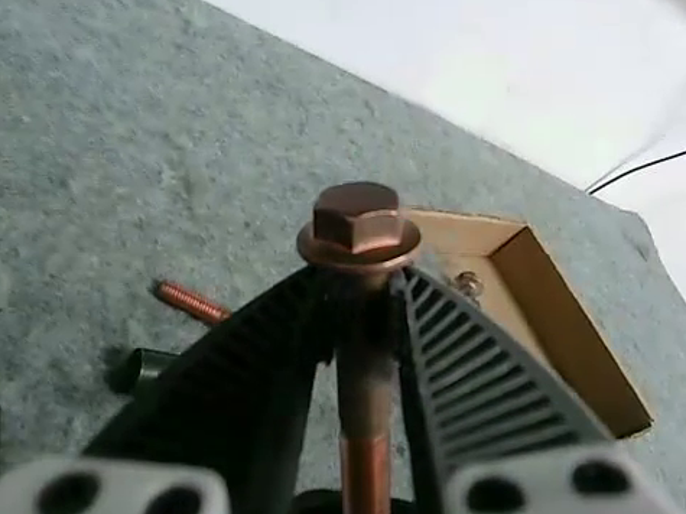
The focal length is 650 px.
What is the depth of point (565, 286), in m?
0.448
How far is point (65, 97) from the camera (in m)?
0.323
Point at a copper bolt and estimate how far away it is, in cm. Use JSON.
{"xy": [168, 292], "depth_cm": 27.7}
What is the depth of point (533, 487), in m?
0.071
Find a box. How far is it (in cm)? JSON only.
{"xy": [527, 296], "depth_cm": 46.4}
